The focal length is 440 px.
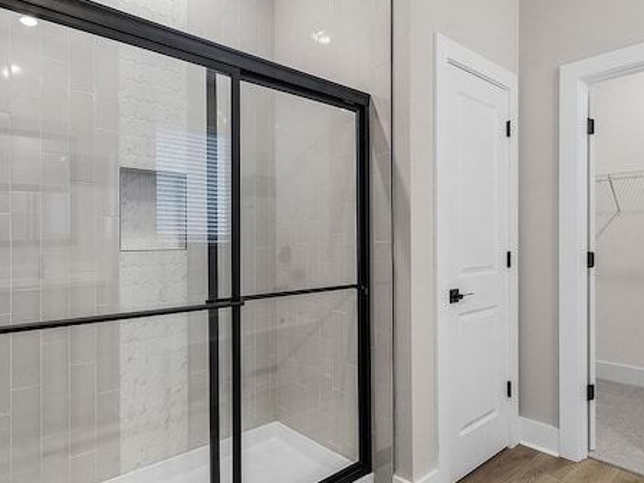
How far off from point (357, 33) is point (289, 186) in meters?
0.87

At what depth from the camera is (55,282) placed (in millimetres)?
1625

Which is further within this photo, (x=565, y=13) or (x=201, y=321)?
(x=565, y=13)

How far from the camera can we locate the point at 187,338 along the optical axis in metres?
1.71

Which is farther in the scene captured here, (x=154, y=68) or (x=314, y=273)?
(x=314, y=273)

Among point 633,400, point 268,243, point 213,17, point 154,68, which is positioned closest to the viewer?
point 154,68

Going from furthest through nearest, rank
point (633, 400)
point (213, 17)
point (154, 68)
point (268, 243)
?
point (633, 400)
point (213, 17)
point (268, 243)
point (154, 68)

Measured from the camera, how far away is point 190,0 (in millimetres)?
2316

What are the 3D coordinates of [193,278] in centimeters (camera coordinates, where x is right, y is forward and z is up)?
(-45, 159, -13)

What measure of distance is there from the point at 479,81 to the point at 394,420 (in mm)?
1786

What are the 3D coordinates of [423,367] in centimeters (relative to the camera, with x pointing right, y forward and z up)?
(46, 198, -57)

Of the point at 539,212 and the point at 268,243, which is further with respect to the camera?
the point at 539,212

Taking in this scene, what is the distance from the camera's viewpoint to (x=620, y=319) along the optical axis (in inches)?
139

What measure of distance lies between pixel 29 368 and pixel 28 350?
7 centimetres

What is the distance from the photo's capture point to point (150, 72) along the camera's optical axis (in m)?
1.55

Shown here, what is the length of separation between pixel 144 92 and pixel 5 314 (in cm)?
87

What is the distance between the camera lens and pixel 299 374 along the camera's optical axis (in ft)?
6.72

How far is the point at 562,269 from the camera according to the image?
2386 mm

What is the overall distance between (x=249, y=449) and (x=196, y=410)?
0.84 ft

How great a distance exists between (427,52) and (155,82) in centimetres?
119

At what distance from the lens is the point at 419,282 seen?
1.96 metres

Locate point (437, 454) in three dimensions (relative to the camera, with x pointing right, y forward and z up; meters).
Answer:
(0.54, 2.02, -0.99)

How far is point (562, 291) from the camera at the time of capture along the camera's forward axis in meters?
2.38
